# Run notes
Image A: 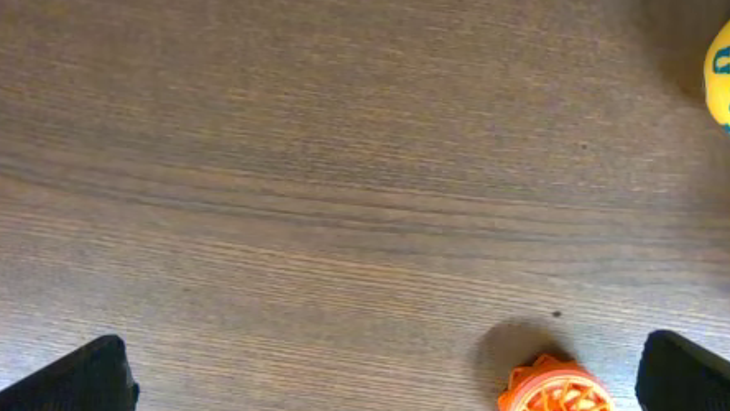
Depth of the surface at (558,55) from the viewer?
25.0 cm.

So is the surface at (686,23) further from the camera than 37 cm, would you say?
No.

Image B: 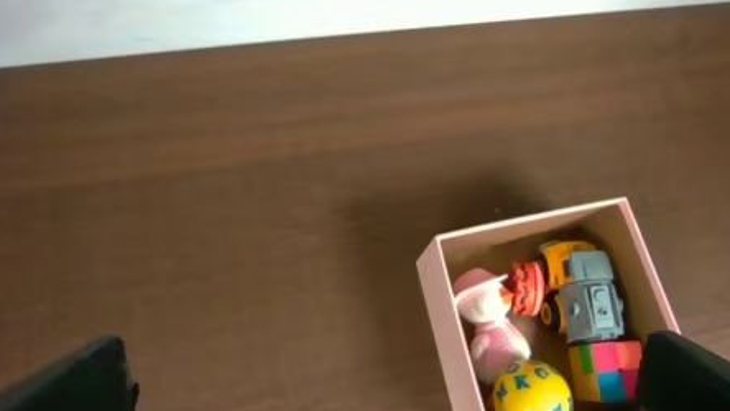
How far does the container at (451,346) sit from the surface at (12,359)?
39.6 cm.

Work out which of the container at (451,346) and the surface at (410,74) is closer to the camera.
The container at (451,346).

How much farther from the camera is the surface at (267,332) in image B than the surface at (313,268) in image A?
26.1 cm.

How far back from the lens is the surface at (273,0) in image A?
24.9 cm.

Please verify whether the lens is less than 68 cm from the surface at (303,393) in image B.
Yes.

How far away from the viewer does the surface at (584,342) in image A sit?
26.7 cm.

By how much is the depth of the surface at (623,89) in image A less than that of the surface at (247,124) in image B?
34.3 cm.

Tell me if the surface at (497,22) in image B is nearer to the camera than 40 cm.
No.

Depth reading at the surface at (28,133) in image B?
57.4 cm.

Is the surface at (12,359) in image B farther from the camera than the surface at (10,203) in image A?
Yes.

